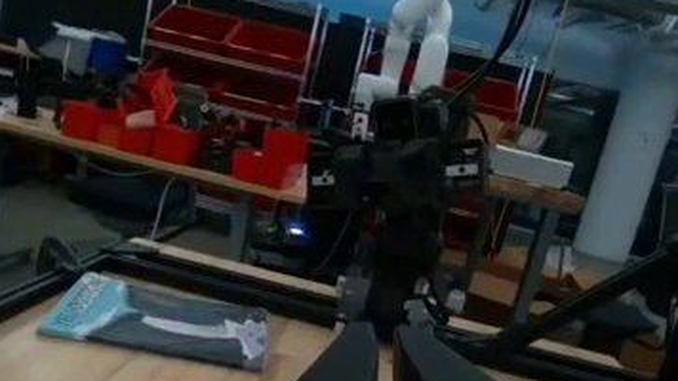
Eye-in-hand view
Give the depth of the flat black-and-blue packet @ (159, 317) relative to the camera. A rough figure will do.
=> approximately 0.7 meters
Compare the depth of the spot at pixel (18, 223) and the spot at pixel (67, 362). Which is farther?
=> the spot at pixel (18, 223)
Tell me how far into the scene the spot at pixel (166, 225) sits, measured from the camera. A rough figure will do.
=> approximately 3.0 meters
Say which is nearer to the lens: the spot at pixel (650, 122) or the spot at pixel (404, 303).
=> the spot at pixel (404, 303)
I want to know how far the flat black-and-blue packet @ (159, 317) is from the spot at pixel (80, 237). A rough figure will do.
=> approximately 3.3 meters
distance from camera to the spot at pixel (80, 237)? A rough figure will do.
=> approximately 3.7 meters
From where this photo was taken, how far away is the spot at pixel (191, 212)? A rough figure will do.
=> approximately 3.2 meters
